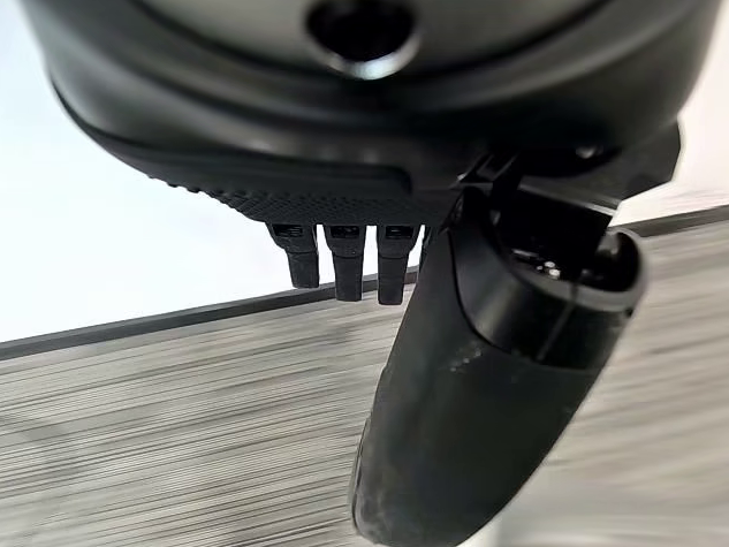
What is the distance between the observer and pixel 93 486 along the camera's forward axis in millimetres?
515

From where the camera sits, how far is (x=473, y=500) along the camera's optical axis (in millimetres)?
78

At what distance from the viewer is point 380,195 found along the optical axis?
0.07m

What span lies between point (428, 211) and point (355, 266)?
0.10 m

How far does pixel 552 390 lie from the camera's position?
0.06 meters

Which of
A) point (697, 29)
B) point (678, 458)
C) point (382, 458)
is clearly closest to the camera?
point (697, 29)

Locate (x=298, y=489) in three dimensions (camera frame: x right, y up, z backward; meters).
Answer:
(-0.097, -0.323, -0.515)

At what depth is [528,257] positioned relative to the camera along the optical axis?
6.2 cm

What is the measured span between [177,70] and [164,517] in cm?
65.2

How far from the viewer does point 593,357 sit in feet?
0.19

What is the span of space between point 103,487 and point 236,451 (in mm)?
194

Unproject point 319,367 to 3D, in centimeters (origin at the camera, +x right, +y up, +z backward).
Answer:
(-7.2, -15.3, -56.4)

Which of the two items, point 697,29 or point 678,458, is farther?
point 678,458

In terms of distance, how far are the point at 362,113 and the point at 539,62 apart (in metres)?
0.02

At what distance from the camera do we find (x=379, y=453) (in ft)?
0.28

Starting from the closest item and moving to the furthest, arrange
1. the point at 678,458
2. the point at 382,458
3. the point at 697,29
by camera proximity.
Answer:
the point at 697,29, the point at 382,458, the point at 678,458

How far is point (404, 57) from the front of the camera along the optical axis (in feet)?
0.14

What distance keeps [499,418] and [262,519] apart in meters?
0.58

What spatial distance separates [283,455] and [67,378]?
355 millimetres

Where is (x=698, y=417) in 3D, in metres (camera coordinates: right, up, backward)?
(0.494, -0.213, -0.484)

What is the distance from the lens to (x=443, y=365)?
0.06 meters

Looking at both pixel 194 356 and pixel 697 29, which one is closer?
pixel 697 29
